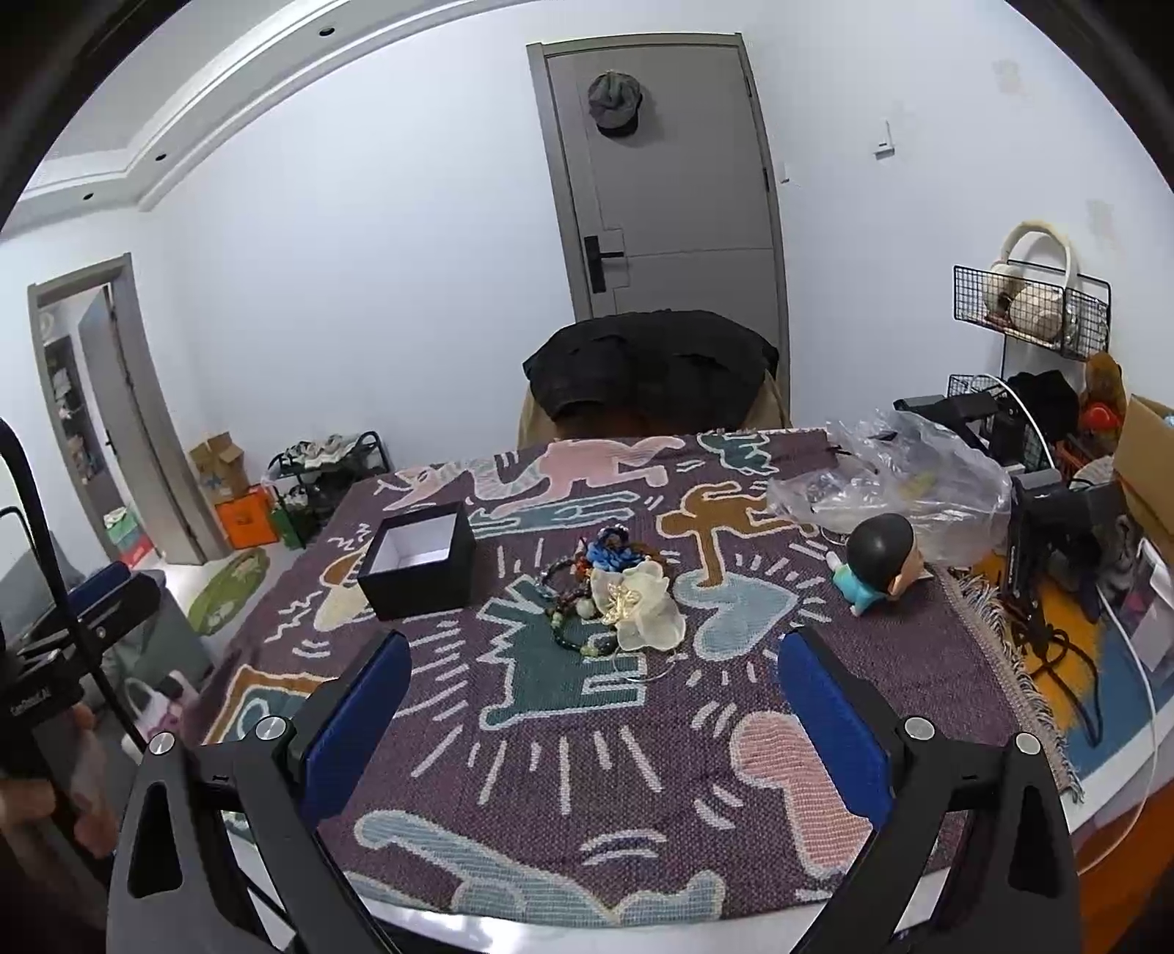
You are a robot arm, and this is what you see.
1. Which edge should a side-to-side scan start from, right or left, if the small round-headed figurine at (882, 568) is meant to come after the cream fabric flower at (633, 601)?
Left.
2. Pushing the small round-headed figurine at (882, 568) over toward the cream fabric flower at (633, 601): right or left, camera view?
Left.
